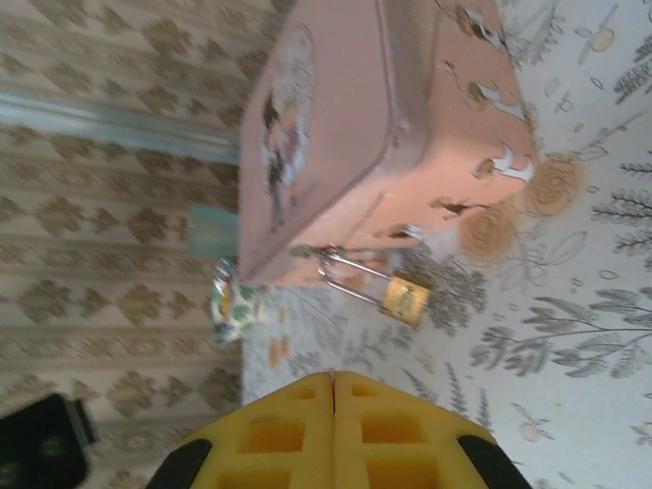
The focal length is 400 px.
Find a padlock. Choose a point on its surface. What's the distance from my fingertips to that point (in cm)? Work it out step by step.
Where the fingertips would meet: pixel (333, 395), depth ≈ 9.3 cm
Padlock: pixel (403, 303), depth ≈ 25.0 cm
Forward = object depth - fingertip depth = 25.0 - 9.3 = 15.7 cm
Right of the fingertips ≈ 4.6 cm
Down from the fingertips ≈ 0.1 cm
Distance = sqrt(forward^2 + right^2 + down^2) = sqrt(15.7^2 + 4.6^2 + 0.1^2) = 16.4 cm
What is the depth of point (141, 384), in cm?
62.9
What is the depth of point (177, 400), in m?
0.644
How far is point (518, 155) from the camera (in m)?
0.187
